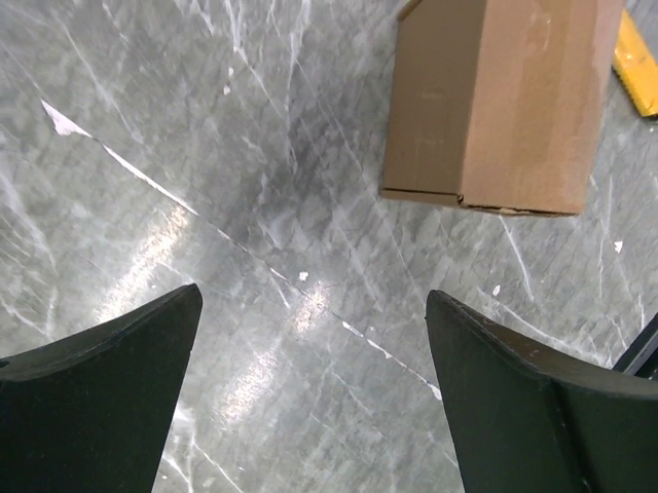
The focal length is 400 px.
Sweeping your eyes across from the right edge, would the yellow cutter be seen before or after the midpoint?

before

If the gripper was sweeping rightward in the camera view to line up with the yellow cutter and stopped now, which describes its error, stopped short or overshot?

stopped short

